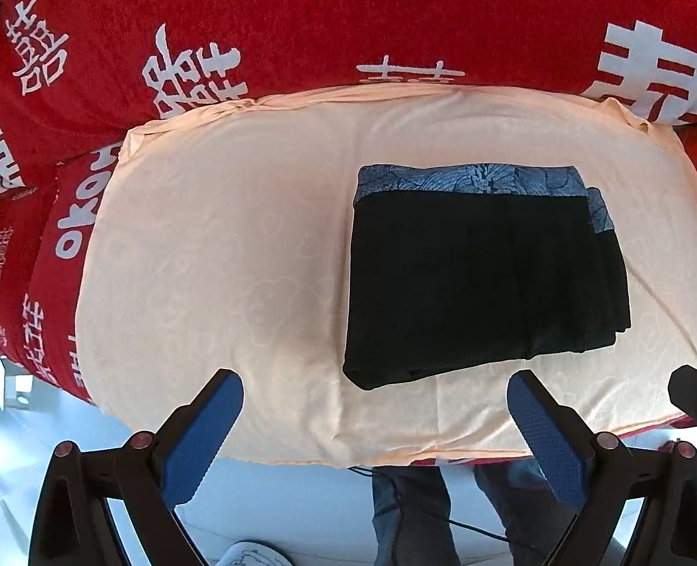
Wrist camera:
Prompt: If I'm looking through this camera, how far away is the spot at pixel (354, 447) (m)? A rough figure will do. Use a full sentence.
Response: Measured from the camera, the spot at pixel (354, 447) is 0.35 meters away.

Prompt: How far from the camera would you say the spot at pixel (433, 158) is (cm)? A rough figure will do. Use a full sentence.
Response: From where the picture was taken, the spot at pixel (433, 158) is about 39 centimeters away.

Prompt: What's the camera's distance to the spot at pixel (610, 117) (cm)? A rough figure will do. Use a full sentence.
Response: The spot at pixel (610, 117) appears at a camera distance of 34 centimeters.

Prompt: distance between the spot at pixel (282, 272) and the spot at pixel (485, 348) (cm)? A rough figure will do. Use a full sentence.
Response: The straight-line distance between the spot at pixel (282, 272) and the spot at pixel (485, 348) is 24 centimeters.

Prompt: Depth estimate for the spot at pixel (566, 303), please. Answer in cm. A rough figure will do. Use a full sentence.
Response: The depth of the spot at pixel (566, 303) is 24 centimeters.

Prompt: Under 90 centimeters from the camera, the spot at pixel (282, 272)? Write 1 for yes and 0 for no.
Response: 1

